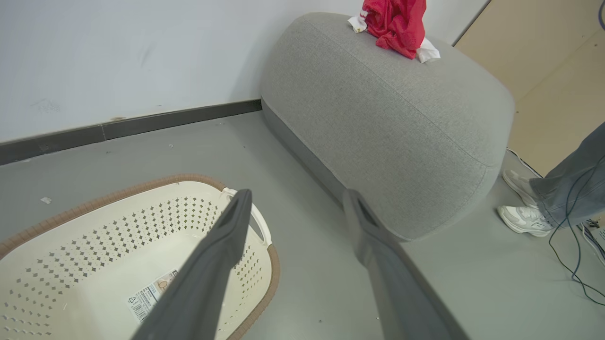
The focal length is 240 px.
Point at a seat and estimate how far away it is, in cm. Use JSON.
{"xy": [387, 123], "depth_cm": 42.0}
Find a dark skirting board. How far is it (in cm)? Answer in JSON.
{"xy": [141, 125], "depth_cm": 52.8}
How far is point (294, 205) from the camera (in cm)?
57.4
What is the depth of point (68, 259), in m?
0.29
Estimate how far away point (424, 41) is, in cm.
46.7
